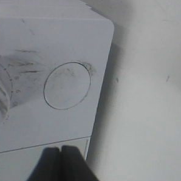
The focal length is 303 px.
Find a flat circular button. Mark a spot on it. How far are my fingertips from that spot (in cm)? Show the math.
Where the fingertips would meet: at (59, 169), depth ≈ 12.0 cm
Flat circular button: at (67, 86), depth ≈ 20.5 cm
Forward = object depth − fingertip depth = 20.5 − 12.0 = 8.5 cm
Right of the fingertips ≈ 0.6 cm
Down from the fingertips ≈ -3.4 cm
Straight-line distance = √(forward² + right² + down²) = √(8.5² + 0.6² + (-3.4)²) = 9.2 cm
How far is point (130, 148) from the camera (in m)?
0.22
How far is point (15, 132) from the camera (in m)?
0.20
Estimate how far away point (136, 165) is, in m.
0.22
